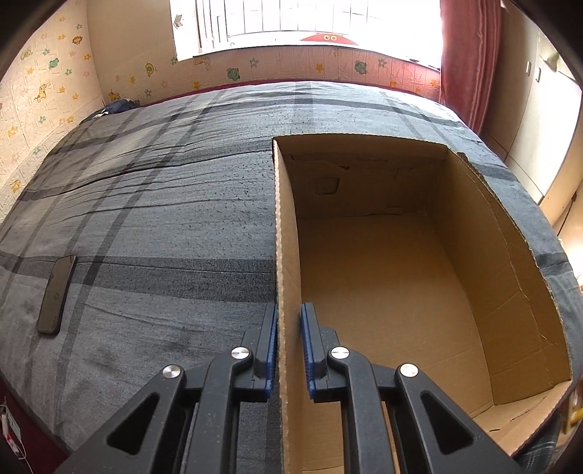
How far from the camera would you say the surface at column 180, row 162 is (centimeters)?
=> 40.9 centimeters.
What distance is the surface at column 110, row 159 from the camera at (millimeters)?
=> 468 millimeters.
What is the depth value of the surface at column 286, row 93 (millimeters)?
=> 613 millimeters.
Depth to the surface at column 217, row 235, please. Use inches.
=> 10.9 inches.
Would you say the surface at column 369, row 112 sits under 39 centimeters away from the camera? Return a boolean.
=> False
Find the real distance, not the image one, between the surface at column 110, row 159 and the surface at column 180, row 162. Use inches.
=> 12.3 inches.
